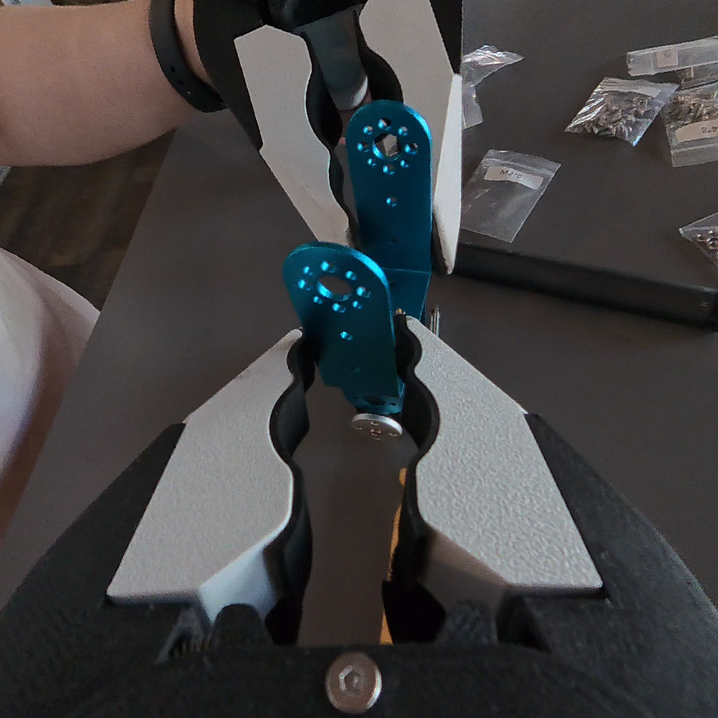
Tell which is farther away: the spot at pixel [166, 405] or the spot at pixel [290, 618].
The spot at pixel [166, 405] is farther.
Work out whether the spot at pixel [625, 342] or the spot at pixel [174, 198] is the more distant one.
The spot at pixel [174, 198] sits farther back.
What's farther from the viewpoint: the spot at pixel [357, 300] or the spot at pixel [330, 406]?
The spot at pixel [330, 406].
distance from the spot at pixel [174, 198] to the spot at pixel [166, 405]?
Just about 15.5 cm.
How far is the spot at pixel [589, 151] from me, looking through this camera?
Maybe 25.0 cm.
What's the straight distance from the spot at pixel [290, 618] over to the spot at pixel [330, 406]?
approx 8.2 cm
